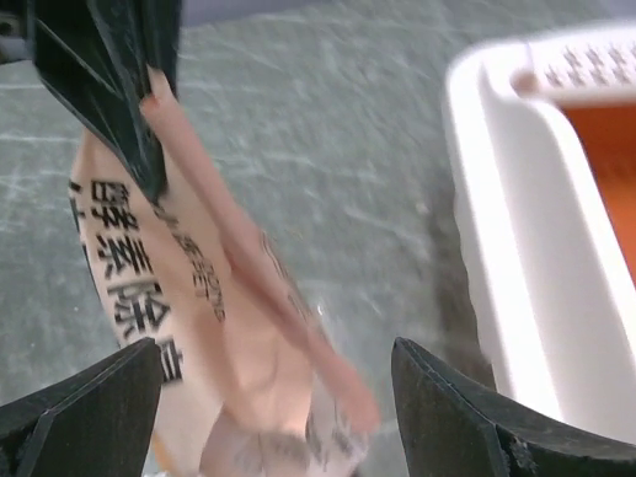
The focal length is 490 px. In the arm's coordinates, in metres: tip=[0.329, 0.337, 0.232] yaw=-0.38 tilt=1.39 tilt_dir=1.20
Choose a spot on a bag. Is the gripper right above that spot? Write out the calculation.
Bag: pixel (267, 417)
Spot straight below the gripper: (293, 423)
Gap right in the image ~ -0.012 m
Gap up in the image ~ 0.002 m
Image right, in the arm's axes = (cos(yaw), sin(yaw)) = (cos(-0.38), sin(-0.38)) = (0.929, -0.371)
Image up, in the arm's axes = (-sin(yaw), cos(yaw)) = (0.371, 0.929)
Move = gap right * image right + gap up * image up = -0.012 * (0.929, -0.371) + 0.002 * (0.371, 0.929) = (-0.010, 0.006) m
Goal = tip + move = (0.329, 0.337) + (-0.010, 0.006) = (0.319, 0.343) m
Length of the move = sqrt((-0.010)**2 + 0.006**2) = 0.012 m
Lined up (within 0.02 m)? 0.012 < 0.02, so yes
